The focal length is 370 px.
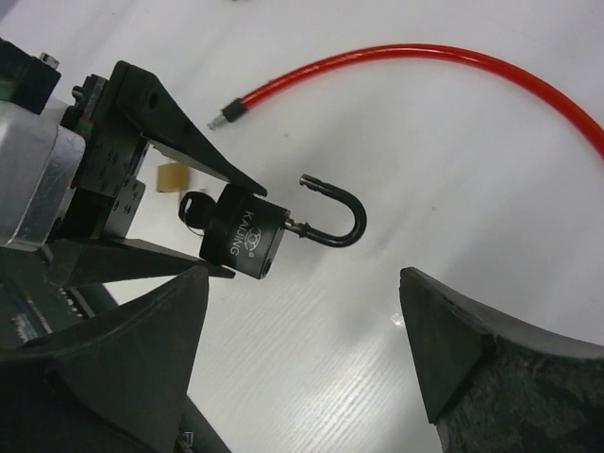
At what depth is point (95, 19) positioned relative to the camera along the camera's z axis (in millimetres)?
540

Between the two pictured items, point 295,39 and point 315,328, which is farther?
point 295,39

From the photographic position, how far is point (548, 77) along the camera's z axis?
0.335 m

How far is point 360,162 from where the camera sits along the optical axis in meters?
0.368

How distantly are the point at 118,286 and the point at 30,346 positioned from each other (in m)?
0.384

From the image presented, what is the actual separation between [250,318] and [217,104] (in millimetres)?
253

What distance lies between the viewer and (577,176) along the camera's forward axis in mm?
309

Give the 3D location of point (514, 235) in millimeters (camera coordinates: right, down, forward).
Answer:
(178, 4, 313)

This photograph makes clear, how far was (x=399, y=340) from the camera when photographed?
0.320m

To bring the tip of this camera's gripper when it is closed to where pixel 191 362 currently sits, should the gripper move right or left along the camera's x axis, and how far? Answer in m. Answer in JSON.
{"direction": "left", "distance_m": 0.038}

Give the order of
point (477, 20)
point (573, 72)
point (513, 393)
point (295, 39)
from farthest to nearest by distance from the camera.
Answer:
point (295, 39), point (477, 20), point (573, 72), point (513, 393)

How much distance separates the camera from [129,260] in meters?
0.193

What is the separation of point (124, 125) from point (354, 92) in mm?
269

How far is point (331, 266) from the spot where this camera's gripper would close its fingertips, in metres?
0.206

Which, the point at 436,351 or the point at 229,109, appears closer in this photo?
the point at 436,351

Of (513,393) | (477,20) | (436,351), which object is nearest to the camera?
(513,393)

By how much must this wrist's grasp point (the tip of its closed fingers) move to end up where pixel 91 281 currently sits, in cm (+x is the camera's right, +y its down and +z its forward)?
(-10.0, 0.5, 2.4)

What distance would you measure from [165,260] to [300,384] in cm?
18.9

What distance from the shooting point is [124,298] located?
415mm

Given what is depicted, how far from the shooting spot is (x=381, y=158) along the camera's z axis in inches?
14.29

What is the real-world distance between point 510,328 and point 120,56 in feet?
1.913

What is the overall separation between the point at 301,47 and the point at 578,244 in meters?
0.341

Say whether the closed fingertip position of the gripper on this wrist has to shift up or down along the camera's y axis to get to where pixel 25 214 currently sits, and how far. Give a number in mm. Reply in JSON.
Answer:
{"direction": "up", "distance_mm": 24}

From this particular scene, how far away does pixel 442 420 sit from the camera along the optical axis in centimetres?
10.0

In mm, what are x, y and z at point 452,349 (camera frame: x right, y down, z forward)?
(37, 30, 93)

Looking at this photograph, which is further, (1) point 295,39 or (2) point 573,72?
(1) point 295,39

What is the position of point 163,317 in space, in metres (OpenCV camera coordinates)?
(-0.039, 0.024, 0.101)
